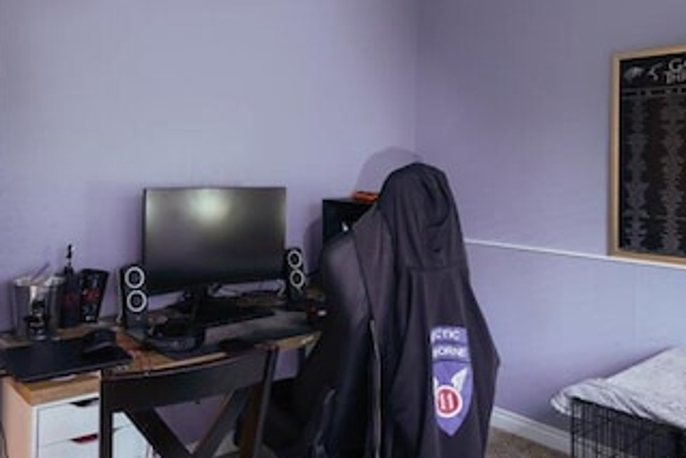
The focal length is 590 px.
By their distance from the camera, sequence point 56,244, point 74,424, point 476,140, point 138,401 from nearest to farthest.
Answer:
point 138,401
point 74,424
point 56,244
point 476,140

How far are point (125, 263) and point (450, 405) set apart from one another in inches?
56.9

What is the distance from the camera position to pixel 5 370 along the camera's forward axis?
5.64 feet

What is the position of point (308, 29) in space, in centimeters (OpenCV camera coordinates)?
(-20, -109, 311)

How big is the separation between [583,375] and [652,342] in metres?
0.38

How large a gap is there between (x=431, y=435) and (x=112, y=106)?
5.70ft

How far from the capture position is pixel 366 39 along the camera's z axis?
3422 millimetres

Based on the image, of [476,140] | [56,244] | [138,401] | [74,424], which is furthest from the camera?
[476,140]

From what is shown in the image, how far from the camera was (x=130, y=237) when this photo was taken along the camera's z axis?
2.47m

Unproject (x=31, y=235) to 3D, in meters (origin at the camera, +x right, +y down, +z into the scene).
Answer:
(-1.23, 0.03, 2.16)

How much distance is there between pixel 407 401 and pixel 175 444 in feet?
2.35

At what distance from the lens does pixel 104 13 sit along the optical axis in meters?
2.27

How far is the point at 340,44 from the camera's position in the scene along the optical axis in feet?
10.8

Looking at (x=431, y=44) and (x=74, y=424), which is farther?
(x=431, y=44)

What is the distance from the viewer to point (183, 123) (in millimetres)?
2599

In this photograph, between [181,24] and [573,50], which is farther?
[573,50]

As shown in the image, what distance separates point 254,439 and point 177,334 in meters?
0.85

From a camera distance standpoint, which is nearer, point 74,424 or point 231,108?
point 74,424

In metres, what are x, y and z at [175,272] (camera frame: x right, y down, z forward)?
(-0.73, 0.18, 2.46)

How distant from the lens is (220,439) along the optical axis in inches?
53.0

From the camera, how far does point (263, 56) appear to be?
290 cm

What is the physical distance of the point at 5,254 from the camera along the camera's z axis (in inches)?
82.4

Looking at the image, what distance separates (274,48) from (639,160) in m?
1.80
